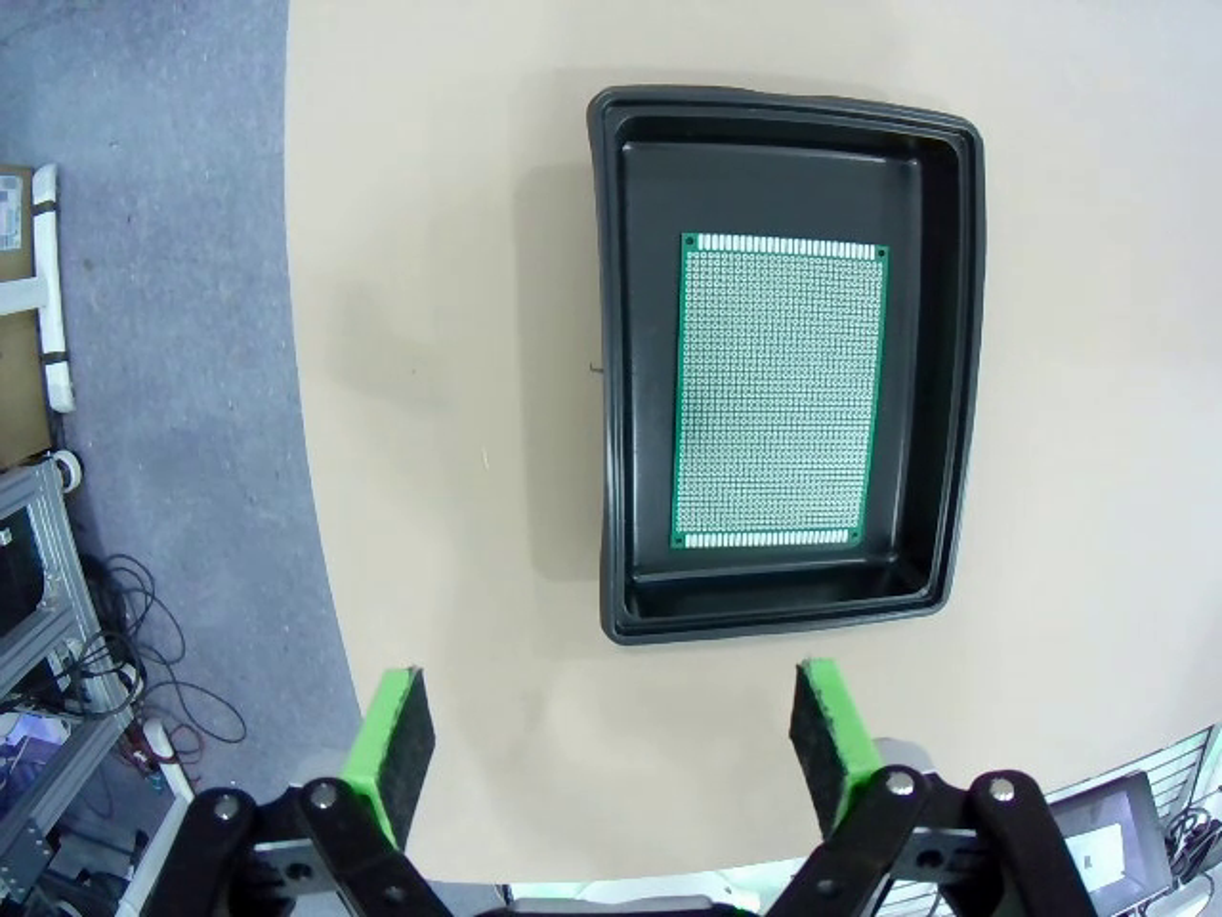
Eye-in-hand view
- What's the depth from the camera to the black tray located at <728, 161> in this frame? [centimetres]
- About 22.4 centimetres from the camera.
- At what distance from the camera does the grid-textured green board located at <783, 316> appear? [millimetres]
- About 243 millimetres.
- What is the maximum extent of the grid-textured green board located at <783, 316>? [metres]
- I'd say 0.120 metres.
